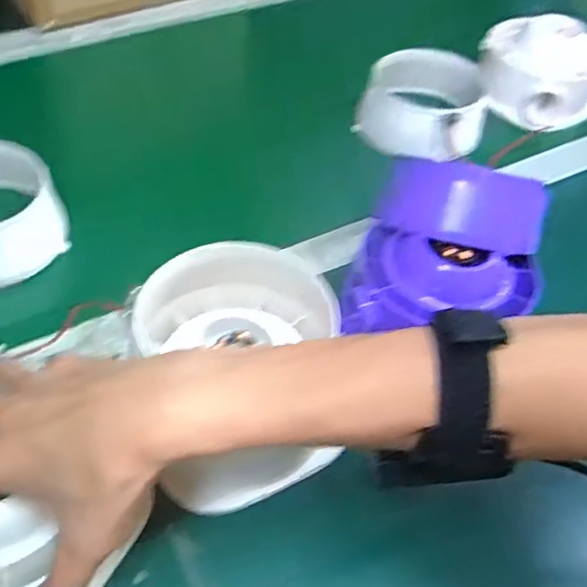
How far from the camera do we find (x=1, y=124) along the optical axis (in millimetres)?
735

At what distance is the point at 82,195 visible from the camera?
0.82m

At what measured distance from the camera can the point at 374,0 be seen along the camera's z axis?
0.88 m

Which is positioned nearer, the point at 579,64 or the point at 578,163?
the point at 579,64

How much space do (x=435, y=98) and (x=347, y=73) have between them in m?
0.32

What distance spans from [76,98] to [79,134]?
0.04m

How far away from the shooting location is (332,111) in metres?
0.93

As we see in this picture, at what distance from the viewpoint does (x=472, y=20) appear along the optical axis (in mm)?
938

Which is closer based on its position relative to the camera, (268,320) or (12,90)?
(268,320)

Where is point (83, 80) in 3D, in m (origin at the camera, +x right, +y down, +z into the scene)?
(-0.264, -0.253, 0.772)

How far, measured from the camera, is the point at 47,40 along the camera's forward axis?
733mm

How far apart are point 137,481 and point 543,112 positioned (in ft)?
1.97

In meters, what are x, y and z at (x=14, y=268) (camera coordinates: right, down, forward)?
(-0.227, -0.017, 0.475)

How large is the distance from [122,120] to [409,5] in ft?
1.36

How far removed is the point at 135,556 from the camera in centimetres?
32.2

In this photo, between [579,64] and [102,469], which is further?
[579,64]

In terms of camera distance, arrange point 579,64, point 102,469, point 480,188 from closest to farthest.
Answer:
point 102,469 < point 480,188 < point 579,64

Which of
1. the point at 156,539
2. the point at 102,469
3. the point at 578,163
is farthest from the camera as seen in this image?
the point at 578,163

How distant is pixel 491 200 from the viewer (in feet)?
1.49

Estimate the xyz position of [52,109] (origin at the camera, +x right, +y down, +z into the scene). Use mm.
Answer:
(-302, -220, 766)

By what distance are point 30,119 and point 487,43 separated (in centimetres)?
53.4

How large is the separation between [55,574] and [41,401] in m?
0.08

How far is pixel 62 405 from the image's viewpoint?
0.863ft
